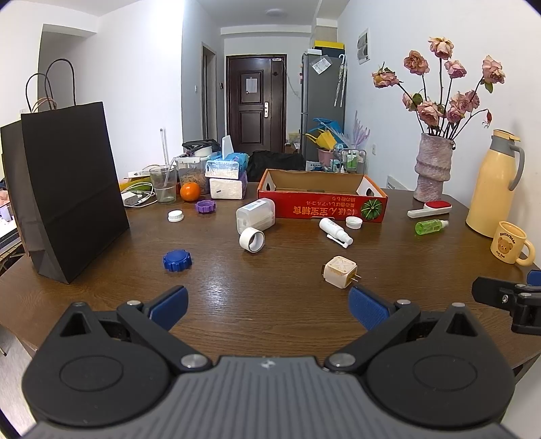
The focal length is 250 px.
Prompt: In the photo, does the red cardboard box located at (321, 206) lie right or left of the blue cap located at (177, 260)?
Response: right

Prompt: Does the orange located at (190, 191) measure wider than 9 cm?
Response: no

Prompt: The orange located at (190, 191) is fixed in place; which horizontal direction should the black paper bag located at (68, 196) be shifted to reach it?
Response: right

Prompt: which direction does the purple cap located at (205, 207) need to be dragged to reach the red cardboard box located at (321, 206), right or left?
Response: right

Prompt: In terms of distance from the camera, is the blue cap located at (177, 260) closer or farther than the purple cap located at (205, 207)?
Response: closer

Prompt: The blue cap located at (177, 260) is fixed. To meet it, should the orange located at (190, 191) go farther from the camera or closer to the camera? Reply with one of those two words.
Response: closer

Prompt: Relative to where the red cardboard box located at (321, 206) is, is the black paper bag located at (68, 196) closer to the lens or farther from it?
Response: closer

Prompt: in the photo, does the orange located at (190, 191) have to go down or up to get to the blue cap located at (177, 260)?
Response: down

